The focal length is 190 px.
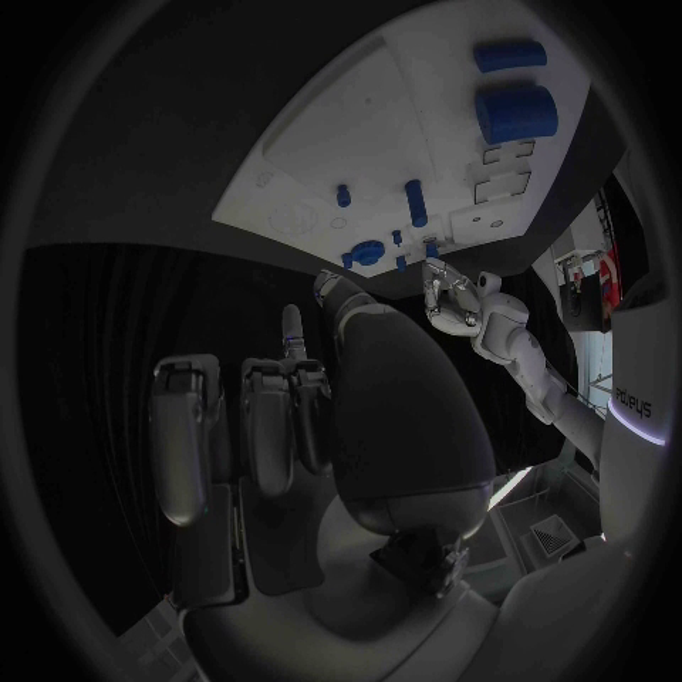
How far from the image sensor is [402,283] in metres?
0.61

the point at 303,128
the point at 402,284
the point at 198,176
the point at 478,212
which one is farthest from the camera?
the point at 402,284

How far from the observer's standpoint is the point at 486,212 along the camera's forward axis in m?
0.20

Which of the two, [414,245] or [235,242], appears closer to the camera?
[235,242]

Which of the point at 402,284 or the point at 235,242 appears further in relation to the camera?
the point at 402,284

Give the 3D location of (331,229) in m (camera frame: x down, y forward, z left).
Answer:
(-0.128, 0.257, 0.007)

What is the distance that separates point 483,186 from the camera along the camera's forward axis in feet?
0.46

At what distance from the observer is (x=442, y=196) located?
195 millimetres

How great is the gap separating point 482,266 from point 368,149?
21.84 inches

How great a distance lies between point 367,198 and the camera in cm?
17.9

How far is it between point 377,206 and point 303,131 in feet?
0.41

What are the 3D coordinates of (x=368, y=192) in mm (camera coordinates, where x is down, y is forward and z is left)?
(-122, 171, -33)

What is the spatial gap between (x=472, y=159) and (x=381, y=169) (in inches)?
4.08

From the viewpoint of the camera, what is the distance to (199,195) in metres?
0.15

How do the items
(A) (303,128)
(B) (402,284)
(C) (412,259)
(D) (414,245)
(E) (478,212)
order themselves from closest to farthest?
(A) (303,128)
(E) (478,212)
(D) (414,245)
(C) (412,259)
(B) (402,284)

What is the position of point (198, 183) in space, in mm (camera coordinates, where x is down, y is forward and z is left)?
(-124, 134, 137)

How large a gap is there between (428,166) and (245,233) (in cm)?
23.7

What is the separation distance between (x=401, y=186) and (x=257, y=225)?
6.84 inches

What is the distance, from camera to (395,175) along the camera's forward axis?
150 millimetres

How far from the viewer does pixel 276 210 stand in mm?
198

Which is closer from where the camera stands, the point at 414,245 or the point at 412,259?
the point at 414,245

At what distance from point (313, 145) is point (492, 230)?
33.6cm

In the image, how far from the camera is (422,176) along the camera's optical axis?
15.1cm
